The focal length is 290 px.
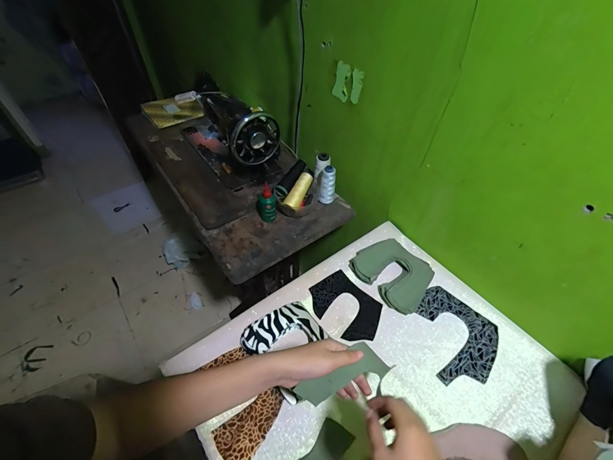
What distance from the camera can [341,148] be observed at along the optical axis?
33.13 inches

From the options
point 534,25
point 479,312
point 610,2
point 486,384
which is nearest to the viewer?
point 610,2

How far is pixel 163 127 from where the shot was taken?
100.6cm

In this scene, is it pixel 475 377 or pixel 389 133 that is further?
pixel 389 133

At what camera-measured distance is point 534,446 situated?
1.549 ft

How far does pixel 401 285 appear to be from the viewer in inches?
24.96

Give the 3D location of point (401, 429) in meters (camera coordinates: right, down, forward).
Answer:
(0.100, 0.209, 0.305)

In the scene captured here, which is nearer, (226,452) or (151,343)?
(226,452)

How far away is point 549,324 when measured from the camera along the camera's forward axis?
0.56 meters

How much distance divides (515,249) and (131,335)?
142.1 cm

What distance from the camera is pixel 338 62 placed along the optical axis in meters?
0.68

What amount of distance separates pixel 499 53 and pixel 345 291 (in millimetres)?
493

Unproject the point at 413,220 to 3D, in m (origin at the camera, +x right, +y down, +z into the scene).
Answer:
(0.262, -0.023, 0.716)

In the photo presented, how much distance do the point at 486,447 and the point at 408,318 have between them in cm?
23.0

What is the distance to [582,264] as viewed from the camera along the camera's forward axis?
0.46 metres

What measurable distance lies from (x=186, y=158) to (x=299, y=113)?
0.38m

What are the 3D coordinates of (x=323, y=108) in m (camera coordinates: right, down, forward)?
(0.049, -0.341, 0.817)

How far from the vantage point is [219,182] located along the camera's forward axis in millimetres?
834

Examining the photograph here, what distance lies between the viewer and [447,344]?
578mm

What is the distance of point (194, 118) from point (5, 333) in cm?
125.7

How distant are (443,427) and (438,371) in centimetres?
8.8

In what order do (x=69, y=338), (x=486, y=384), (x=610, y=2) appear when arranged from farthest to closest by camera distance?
1. (x=69, y=338)
2. (x=486, y=384)
3. (x=610, y=2)

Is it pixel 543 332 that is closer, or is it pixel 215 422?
pixel 215 422
